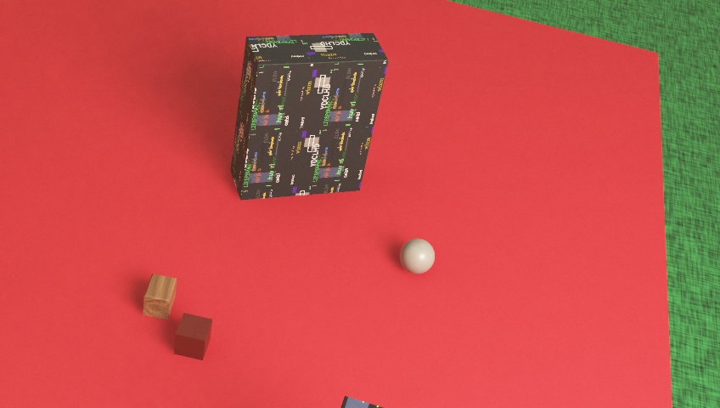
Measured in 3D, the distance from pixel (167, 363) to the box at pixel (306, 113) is 35 cm.
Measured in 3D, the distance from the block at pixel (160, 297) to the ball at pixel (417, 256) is 31 cm.
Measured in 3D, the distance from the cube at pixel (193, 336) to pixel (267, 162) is 28 cm.
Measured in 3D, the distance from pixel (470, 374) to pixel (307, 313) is 20 cm.
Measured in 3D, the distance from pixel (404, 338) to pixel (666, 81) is 231 cm.
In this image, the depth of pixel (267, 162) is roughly 135 cm.
